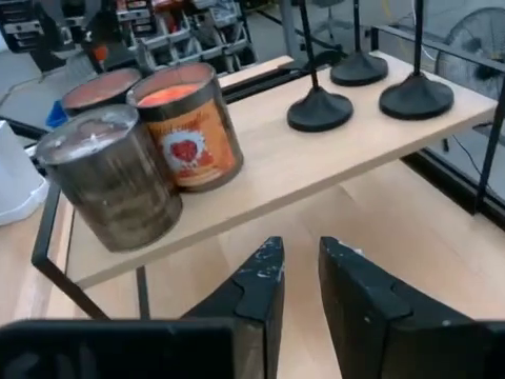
measured depth of the candle stick holder located at (321, 112) = 34.1 cm
in-plane offset from the tool axis to the candle stick holder located at (321, 112) = right 4.4 cm, up 1.0 cm
